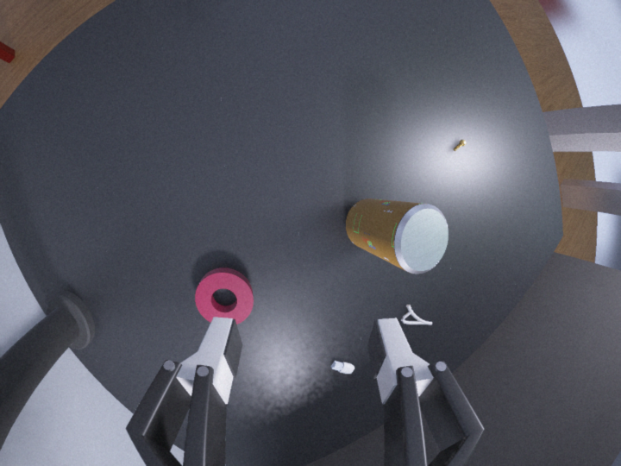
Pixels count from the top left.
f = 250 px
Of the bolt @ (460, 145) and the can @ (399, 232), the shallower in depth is the can.
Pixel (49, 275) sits 22.5 cm from the camera.
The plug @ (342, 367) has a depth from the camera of 35.0 cm.
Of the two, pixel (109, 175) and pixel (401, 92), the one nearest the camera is pixel (109, 175).
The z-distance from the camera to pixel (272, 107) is 27.5 cm.
